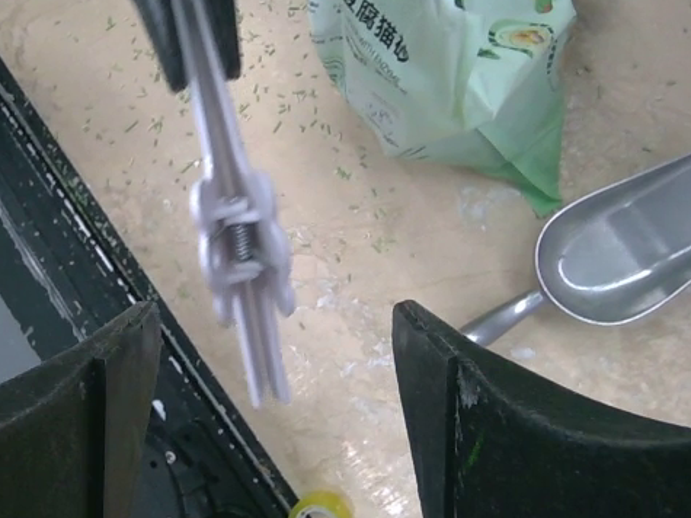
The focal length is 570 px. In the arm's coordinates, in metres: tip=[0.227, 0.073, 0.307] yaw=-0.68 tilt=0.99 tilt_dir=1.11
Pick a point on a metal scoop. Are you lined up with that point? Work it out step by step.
Metal scoop: pixel (621, 250)
Where the gripper would land if lowered vertically: (300, 307)
Error right in the image ~ 0.146 m
Error up in the image ~ 0.029 m
Image right, in the arm's axes = (cos(yaw), sin(yaw)) = (cos(-0.68), sin(-0.68)) = (0.778, -0.629)
Image up, in the arm's axes = (-sin(yaw), cos(yaw)) = (0.629, 0.778)
Move = error right * image right + error up * image up = 0.146 * (0.778, -0.629) + 0.029 * (0.629, 0.778) = (0.132, -0.069) m
Goal = tip + move = (0.227, 0.073) + (0.132, -0.069) = (0.359, 0.004) m
Distance to move = sqrt(0.132**2 + (-0.069)**2) = 0.149 m
Lined up (within 0.02 m)? 0.149 >= 0.02, so no
